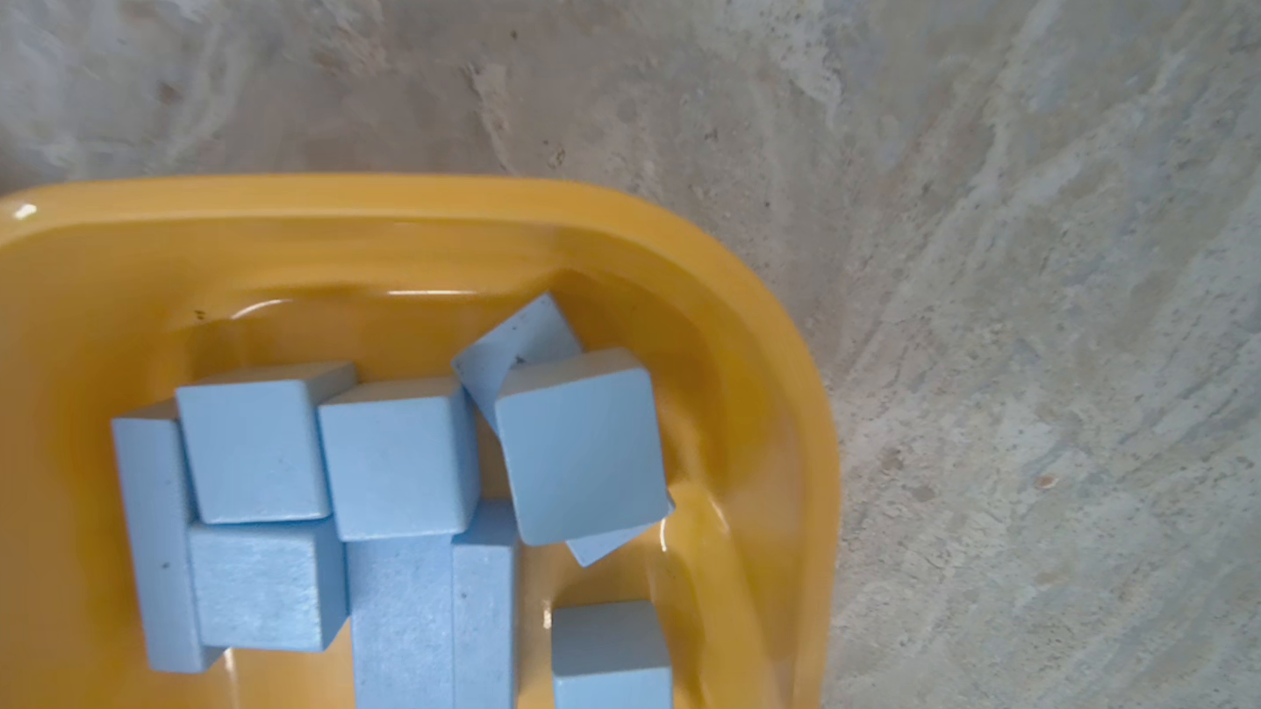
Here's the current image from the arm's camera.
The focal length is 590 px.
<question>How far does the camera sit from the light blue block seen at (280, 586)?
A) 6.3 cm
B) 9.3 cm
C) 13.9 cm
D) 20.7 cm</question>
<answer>C)</answer>
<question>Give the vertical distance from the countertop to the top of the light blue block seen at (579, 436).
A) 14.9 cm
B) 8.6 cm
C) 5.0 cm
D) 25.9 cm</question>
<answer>C)</answer>
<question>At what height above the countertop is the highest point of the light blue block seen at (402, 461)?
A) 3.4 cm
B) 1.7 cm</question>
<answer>A)</answer>
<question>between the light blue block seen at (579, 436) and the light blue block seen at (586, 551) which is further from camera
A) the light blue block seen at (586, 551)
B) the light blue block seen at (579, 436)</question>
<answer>A)</answer>
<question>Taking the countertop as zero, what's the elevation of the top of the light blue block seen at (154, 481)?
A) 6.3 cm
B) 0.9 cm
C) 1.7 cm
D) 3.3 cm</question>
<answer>D)</answer>
